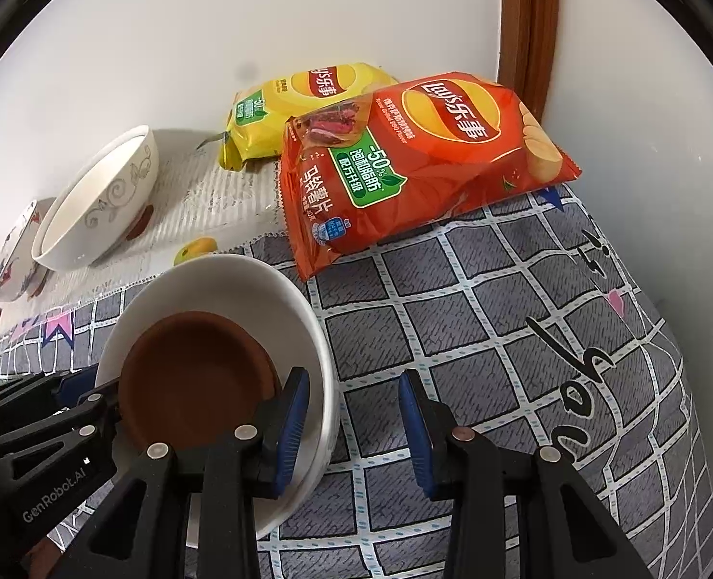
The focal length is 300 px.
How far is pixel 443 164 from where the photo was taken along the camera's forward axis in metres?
0.148

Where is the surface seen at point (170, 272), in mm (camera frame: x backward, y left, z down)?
(-123, 89, -9)

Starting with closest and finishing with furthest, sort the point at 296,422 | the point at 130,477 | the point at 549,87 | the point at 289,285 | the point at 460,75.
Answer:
the point at 130,477
the point at 296,422
the point at 289,285
the point at 460,75
the point at 549,87

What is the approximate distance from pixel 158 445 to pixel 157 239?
0.227 metres

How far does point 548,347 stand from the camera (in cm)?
13.3

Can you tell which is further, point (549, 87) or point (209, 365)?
point (549, 87)

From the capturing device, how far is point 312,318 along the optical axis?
0.101 meters

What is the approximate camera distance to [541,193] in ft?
0.612

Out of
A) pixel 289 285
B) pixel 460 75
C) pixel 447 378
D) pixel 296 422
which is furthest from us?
pixel 460 75

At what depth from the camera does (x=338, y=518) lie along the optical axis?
101mm

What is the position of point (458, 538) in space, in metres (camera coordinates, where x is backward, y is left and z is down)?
(-0.039, -0.019, 0.046)

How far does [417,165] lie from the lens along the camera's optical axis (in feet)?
0.485

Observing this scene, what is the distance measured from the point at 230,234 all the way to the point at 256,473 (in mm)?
178

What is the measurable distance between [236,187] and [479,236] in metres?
0.205

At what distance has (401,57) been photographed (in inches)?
11.24

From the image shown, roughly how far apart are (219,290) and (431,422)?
0.108m

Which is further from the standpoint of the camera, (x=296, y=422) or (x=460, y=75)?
(x=460, y=75)

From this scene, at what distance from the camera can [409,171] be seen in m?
0.147

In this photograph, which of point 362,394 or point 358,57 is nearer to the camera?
point 362,394

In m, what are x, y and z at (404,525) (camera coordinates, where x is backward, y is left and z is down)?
(-0.092, -0.020, 0.096)

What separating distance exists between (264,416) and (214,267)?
2.91 inches

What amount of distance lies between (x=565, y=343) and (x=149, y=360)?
0.207m

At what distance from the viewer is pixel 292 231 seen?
164 millimetres
